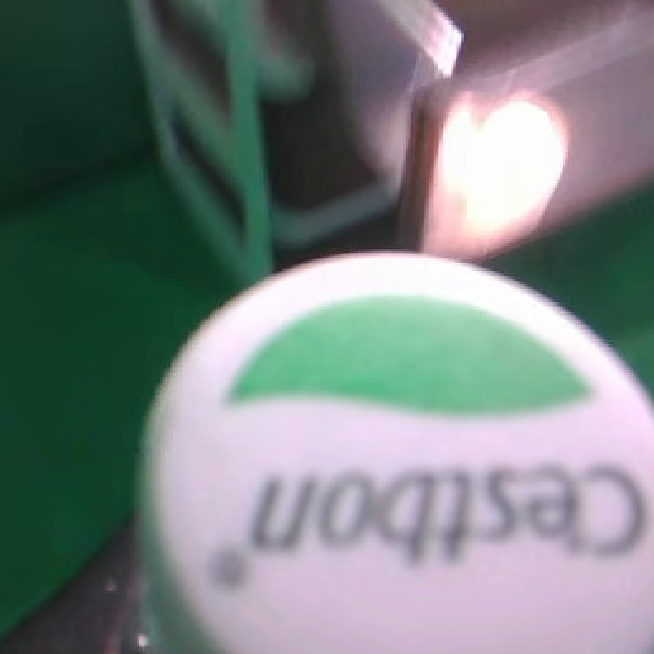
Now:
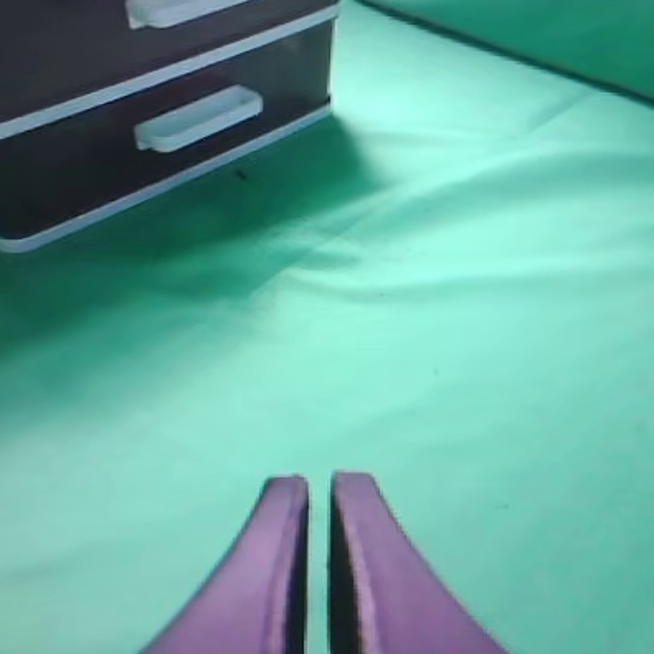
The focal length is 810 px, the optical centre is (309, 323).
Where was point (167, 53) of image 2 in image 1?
hidden
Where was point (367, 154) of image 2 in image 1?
out of view
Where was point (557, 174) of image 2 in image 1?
out of view
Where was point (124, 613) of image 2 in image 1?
out of view
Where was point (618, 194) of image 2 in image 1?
out of view
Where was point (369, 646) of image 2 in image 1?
on the gripper
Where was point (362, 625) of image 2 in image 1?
on the gripper
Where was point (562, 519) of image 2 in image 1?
out of view
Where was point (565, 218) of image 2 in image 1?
out of view
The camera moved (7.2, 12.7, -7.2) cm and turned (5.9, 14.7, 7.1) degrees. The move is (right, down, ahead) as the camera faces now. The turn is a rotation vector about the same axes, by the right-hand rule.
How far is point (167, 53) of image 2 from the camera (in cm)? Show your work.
Match in image 1: hidden, so can't triangulate
Depth ≈ 58.6 cm
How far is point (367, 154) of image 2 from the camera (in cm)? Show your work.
Match in image 1: out of view, so can't triangulate
Depth ≈ 70.8 cm
